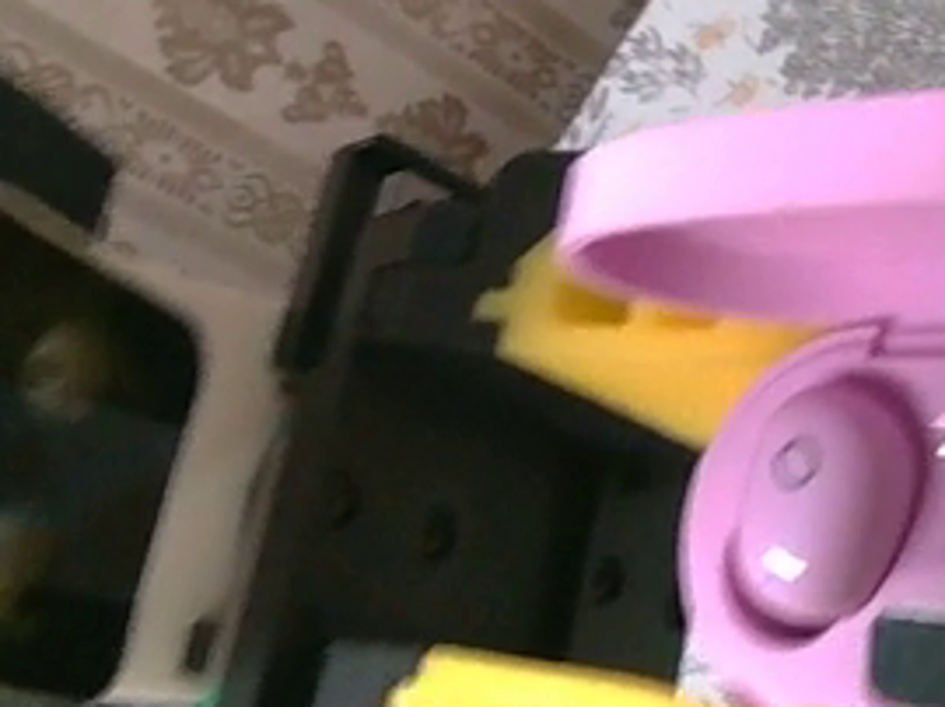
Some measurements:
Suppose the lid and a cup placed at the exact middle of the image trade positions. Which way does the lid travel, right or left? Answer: left
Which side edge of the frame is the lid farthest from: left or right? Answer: left
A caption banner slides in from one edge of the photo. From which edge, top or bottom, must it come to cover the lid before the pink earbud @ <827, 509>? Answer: top
